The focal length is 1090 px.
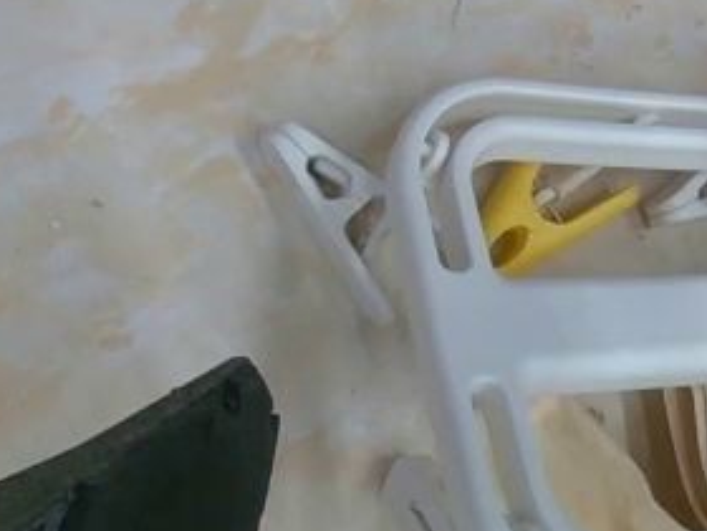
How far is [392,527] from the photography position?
10.79 inches

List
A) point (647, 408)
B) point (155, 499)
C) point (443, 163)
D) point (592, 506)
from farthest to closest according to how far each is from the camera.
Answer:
point (647, 408) → point (592, 506) → point (443, 163) → point (155, 499)

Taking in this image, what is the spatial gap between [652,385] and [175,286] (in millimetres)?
113

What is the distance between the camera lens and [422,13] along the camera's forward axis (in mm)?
295

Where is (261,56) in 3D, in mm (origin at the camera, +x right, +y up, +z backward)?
(-21, 52, -281)

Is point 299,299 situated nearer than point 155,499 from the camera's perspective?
No

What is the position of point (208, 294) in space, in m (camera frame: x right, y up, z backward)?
(-0.032, -0.007, -0.270)

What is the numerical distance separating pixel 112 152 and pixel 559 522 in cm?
13.4

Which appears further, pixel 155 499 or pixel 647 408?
pixel 647 408

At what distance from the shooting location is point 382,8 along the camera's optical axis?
291 millimetres

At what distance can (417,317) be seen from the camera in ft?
0.758

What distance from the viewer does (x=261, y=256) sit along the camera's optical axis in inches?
10.80

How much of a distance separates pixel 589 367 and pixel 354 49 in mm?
109

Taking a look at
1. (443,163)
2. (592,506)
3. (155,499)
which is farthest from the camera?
(592,506)

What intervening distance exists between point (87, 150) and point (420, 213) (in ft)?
0.264

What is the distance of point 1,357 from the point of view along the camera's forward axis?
25.7 cm

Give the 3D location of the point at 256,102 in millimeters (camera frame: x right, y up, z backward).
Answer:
(-22, 40, -279)

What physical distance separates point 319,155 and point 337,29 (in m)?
0.039

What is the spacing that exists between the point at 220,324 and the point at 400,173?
0.194 feet

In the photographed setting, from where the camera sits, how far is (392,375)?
0.915 ft

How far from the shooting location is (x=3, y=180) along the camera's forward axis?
262 millimetres

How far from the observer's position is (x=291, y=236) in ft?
0.909
